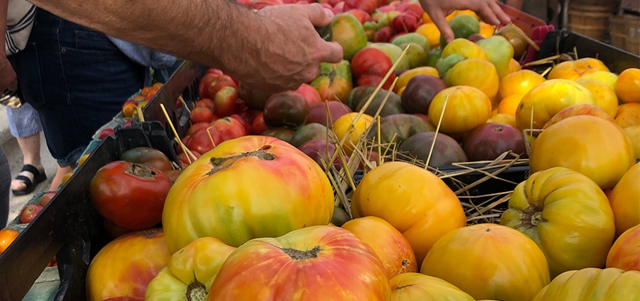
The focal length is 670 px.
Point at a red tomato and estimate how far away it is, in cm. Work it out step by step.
Position in the image: (129, 194)
Edges: (90, 185), (164, 202)
Size in the image = sqrt((164 - 90)^2 + (202 - 185)^2) = 76 px
True size ≈ 6.7 cm
Depth = focal length * true size / size in the image = 670 * 6.7 / 76 = 59.1 cm
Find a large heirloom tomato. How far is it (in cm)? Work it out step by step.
Position in the image: (247, 194)
Edges: (162, 212), (328, 179)
Size in the image = sqrt((328 - 162)^2 + (212 - 179)^2) = 169 px
True size ≈ 12.7 cm
Depth = focal length * true size / size in the image = 670 * 12.7 / 169 = 50.3 cm
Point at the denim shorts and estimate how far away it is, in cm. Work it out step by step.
Position in the image: (74, 82)
Edges: (59, 17), (86, 147)
Size in the image = sqrt((86 - 59)^2 + (147 - 17)^2) = 133 px
True size ≈ 26.9 cm
Depth = focal length * true size / size in the image = 670 * 26.9 / 133 = 135.5 cm
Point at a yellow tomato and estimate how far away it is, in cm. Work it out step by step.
Position in the image: (563, 218)
Edges: (521, 182), (605, 254)
Size in the image = sqrt((605 - 521)^2 + (254 - 182)^2) = 111 px
True size ≈ 9.0 cm
Depth = focal length * true size / size in the image = 670 * 9.0 / 111 = 54.3 cm
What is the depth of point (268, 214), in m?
0.494
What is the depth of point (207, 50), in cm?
78.2
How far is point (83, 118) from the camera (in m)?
1.423
